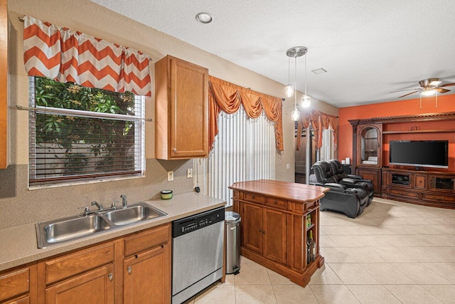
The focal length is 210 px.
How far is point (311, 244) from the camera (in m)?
2.539
